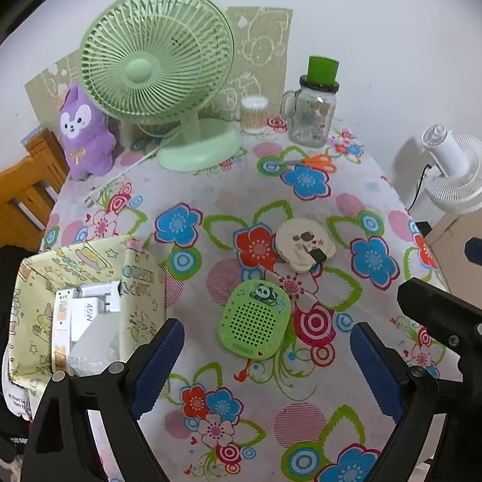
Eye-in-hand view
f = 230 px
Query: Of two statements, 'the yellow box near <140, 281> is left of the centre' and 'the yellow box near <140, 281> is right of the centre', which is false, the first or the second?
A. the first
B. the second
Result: B
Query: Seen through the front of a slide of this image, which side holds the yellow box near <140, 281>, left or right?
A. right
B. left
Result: B
